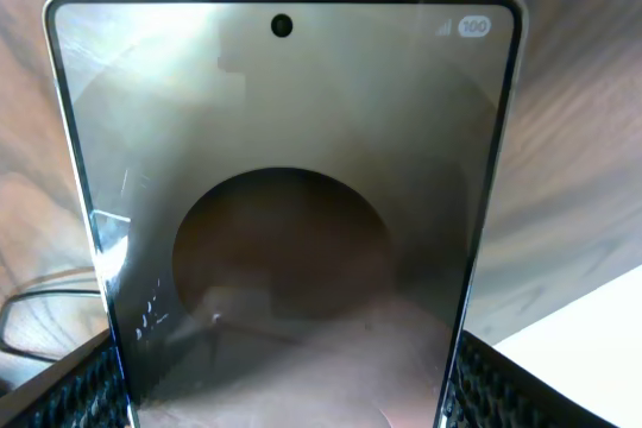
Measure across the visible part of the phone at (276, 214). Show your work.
Actual size ≈ 7.9 cm
Opposite edges: (85, 214), (484, 214)
Size in the image = 484 − 85 = 399 px
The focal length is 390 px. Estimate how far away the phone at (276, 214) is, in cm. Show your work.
Depth = focal length × actual size ÷ size in the image = 390 × 7.9 ÷ 399 = 7.7 cm
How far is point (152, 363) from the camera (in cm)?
8.8
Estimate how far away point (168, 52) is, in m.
0.07
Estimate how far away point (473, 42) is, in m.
0.07
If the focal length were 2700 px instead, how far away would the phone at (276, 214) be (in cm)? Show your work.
Depth = focal length × actual size ÷ size in the image = 2700 × 7.9 ÷ 399 = 53.5 cm
